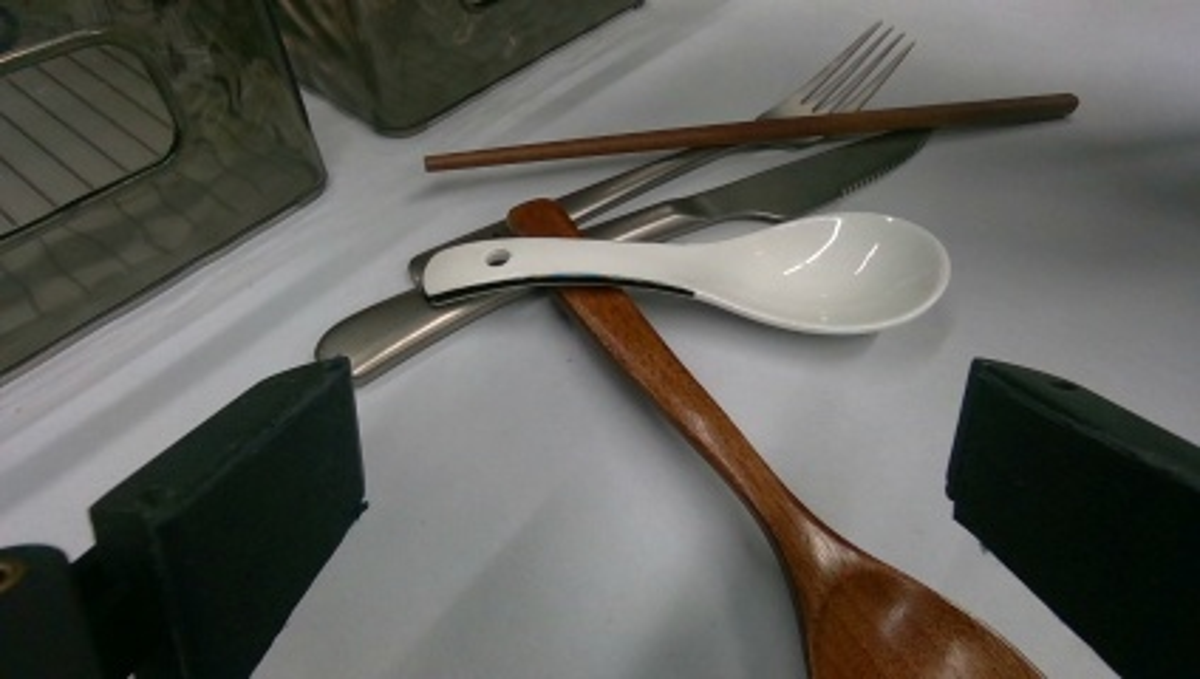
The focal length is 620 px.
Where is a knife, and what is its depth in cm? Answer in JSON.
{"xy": [397, 326], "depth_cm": 15.4}
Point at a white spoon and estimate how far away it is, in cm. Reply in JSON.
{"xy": [836, 275], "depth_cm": 16.5}
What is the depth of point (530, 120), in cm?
21.7
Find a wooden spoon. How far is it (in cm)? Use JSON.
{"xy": [884, 629], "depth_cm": 10.8}
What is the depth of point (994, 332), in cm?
17.3
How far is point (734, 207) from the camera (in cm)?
19.0
